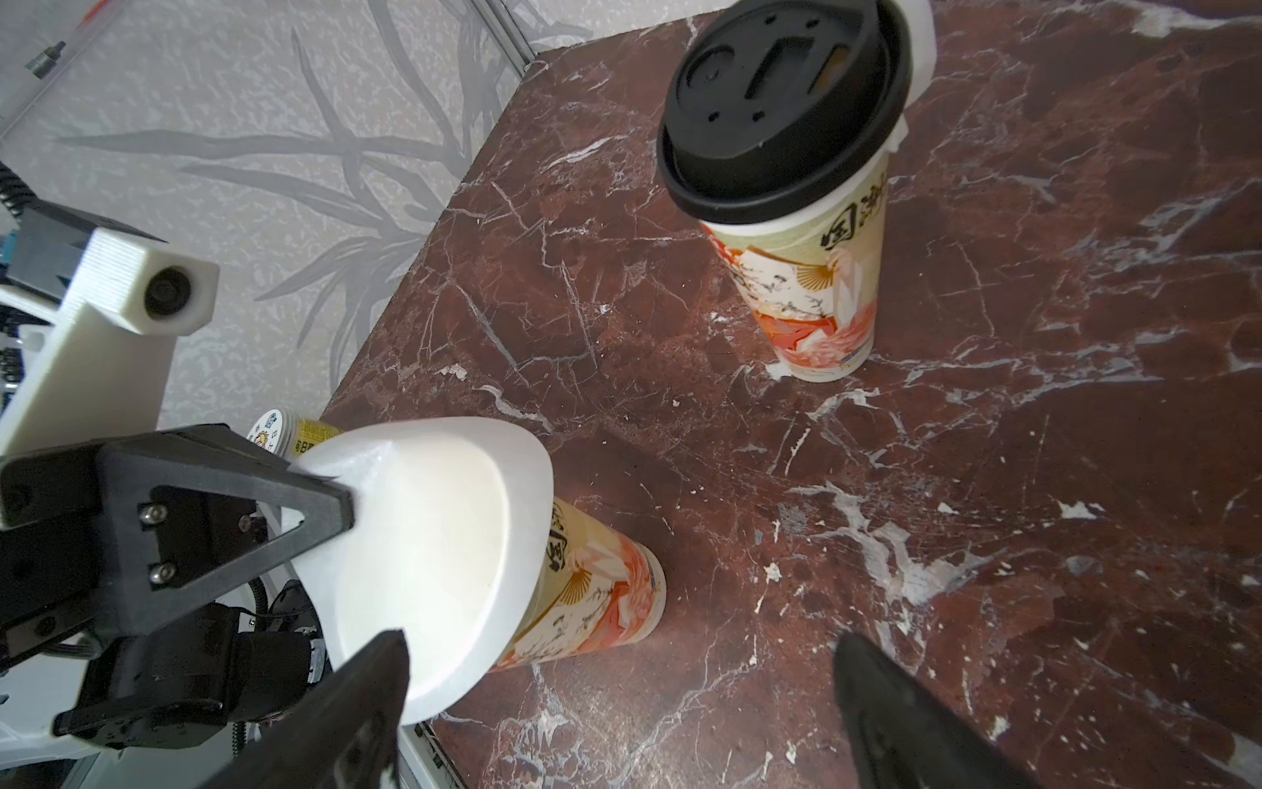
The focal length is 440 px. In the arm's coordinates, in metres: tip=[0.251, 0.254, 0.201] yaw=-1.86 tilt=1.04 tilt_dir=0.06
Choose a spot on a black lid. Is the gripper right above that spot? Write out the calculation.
Black lid: pixel (786, 96)
Going straight down, the gripper lands at: (792, 650)
Gap right in the image ≈ 0.057 m
Gap up in the image ≈ 0.151 m
Image right, in the arm's axes = (cos(yaw), sin(yaw)) = (cos(-1.86), sin(-1.86)) = (-0.285, -0.958)
Image up, in the arm's axes = (-sin(yaw), cos(yaw)) = (0.958, -0.285)
Move = gap right · image right + gap up · image up = 0.057 · (-0.285, -0.958) + 0.151 · (0.958, -0.285) = (0.128, -0.098) m
Target = tip + move = (0.251, 0.254) + (0.128, -0.098) = (0.379, 0.156) m
Length of the move = √(0.128² + (-0.098)²) = 0.161 m
Lined up (within 0.02 m)? 0.161 ≥ 0.02, so no
